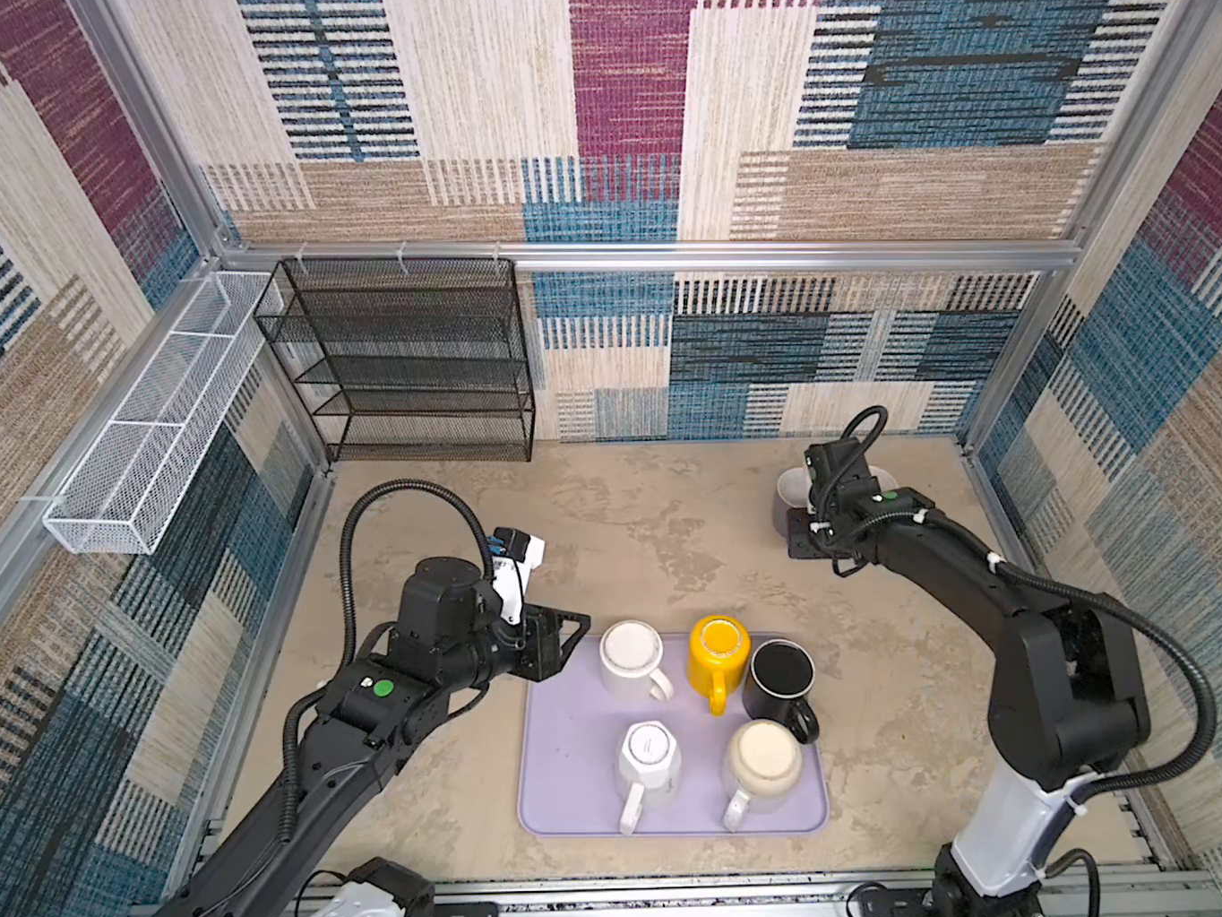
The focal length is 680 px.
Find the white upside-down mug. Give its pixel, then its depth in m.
(630, 653), 0.886 m
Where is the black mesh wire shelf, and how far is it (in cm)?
(392, 359), 112.6 cm
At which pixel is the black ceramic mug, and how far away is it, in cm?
(781, 671), 84.8 cm
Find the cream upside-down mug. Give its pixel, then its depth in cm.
(764, 756), 78.8 cm
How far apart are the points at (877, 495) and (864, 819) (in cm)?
41.2
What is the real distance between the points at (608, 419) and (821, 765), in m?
0.675
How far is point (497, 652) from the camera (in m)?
0.645
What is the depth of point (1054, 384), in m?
1.045
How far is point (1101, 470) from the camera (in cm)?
94.3
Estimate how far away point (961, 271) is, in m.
1.020
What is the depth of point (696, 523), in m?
1.122
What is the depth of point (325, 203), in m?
0.915
